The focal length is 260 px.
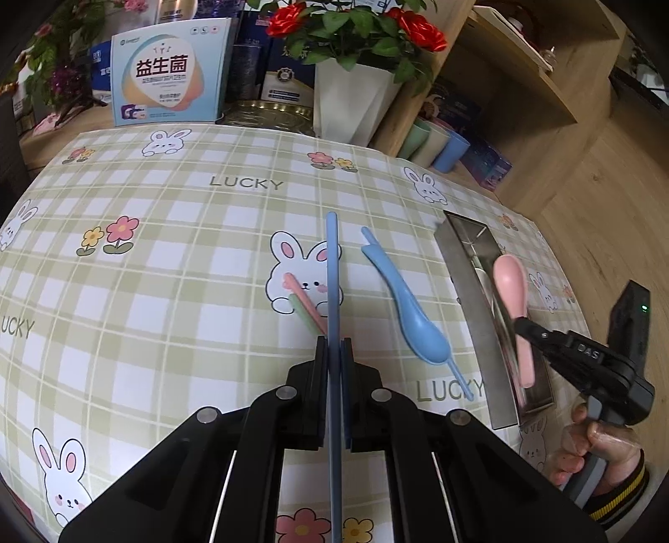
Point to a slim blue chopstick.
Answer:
(333, 267)

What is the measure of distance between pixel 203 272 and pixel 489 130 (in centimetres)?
90.0

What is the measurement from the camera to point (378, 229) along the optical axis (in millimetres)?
312

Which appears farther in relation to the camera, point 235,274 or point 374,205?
point 374,205

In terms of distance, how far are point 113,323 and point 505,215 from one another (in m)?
0.738

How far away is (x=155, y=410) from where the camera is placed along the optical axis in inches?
5.24

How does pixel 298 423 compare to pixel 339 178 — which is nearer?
pixel 298 423

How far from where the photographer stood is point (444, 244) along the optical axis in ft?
1.053

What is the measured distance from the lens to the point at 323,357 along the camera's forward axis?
101 millimetres

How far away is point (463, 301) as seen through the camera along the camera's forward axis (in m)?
0.278

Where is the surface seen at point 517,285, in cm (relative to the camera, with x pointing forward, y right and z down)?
(22.6, 19.9, 0.9)

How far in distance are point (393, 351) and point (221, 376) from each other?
0.147 meters

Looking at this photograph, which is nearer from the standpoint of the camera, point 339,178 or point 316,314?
point 316,314

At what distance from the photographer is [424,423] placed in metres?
0.068

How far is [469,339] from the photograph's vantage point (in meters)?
0.256

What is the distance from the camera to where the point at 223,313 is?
0.195 m

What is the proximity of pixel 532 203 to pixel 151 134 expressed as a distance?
925mm

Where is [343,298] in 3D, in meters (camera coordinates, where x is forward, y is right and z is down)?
(0.238, 0.010, 0.019)
